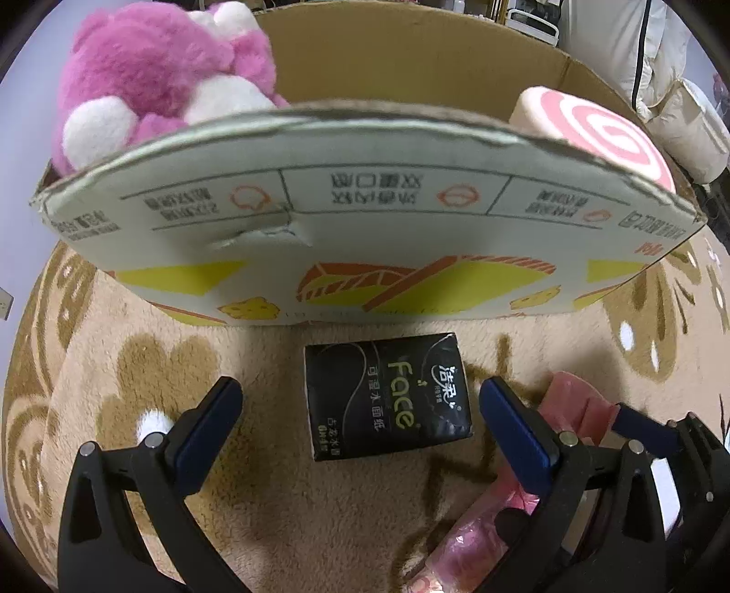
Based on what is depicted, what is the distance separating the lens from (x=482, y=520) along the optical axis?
83 mm

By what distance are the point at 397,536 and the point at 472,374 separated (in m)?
0.088

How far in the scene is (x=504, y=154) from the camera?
37mm

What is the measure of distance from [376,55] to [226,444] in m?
0.223

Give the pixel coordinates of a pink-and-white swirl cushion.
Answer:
[607,132]

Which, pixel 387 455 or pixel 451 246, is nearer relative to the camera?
pixel 451 246

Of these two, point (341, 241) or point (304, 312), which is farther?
point (304, 312)

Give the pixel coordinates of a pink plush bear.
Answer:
(151, 78)

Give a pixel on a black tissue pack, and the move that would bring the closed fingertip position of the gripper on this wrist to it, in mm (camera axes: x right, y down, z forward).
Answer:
(388, 397), offset (10, 3, -30)

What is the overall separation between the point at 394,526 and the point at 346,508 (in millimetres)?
24

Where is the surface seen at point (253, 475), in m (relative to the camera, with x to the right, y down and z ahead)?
(-0.049, 0.081, 0.103)

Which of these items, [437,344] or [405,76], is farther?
[405,76]

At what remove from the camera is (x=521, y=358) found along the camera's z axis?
5.13 inches

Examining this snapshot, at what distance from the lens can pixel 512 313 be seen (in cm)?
13.0

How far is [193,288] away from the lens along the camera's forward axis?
3.33 inches

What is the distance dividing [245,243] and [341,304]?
51 millimetres

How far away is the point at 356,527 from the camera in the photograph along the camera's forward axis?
95 millimetres

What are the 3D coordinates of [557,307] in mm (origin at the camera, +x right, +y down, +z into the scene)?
(107, 5, 127)

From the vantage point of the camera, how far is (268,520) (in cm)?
9.3

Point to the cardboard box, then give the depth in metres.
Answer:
(365, 228), 0.059 metres

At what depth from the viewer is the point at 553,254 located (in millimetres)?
72
